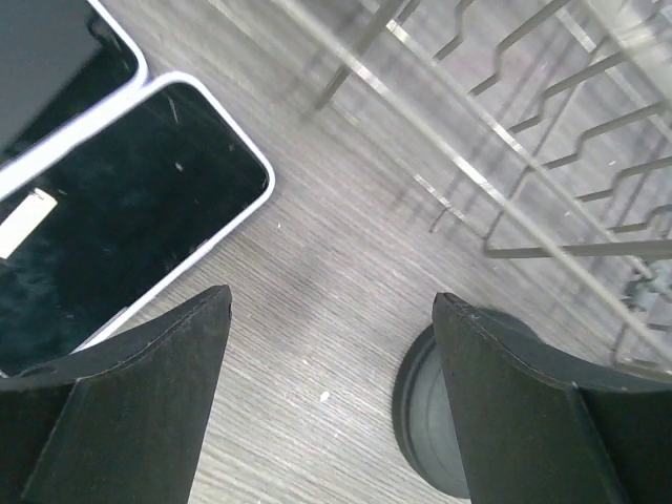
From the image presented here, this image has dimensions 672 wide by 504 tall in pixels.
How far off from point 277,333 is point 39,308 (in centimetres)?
10.7

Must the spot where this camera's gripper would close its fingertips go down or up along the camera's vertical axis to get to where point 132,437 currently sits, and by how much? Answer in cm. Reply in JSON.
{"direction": "down", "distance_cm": 1.9}

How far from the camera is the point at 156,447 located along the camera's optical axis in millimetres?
92

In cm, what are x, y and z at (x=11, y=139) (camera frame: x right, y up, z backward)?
(-13.8, 4.8, -17.2)

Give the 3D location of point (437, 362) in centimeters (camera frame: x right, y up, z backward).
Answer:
(5.6, -6.2, -22.9)

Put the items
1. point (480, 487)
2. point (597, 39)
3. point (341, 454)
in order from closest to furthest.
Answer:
1. point (480, 487)
2. point (341, 454)
3. point (597, 39)

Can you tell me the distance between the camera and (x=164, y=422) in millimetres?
95

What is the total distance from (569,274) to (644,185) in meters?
0.098

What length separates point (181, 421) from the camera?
0.105 m

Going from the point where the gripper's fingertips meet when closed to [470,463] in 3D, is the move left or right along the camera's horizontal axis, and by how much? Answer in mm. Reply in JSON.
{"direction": "right", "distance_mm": 38}

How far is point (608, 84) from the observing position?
0.291 metres

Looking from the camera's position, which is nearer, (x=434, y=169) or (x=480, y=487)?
(x=480, y=487)

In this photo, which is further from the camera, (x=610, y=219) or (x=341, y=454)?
(x=610, y=219)

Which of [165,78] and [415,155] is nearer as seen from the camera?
[165,78]

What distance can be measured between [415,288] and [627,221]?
0.588 feet

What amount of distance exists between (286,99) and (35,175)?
122 millimetres

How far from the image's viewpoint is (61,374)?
70mm

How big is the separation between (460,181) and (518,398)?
191 millimetres

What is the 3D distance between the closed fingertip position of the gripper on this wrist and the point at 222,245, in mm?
84

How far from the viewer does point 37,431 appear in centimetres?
5.5

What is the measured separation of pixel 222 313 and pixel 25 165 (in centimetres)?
11.5

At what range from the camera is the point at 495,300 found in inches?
10.21

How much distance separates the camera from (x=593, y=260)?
0.286 metres

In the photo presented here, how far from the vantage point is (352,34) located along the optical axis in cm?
23.2

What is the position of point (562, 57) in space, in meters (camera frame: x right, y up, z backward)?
(0.154, 0.133, -0.279)

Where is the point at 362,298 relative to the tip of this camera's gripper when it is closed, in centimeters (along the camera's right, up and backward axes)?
(1.7, -0.9, -8.2)

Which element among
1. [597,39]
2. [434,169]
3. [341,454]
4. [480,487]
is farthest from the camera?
[597,39]
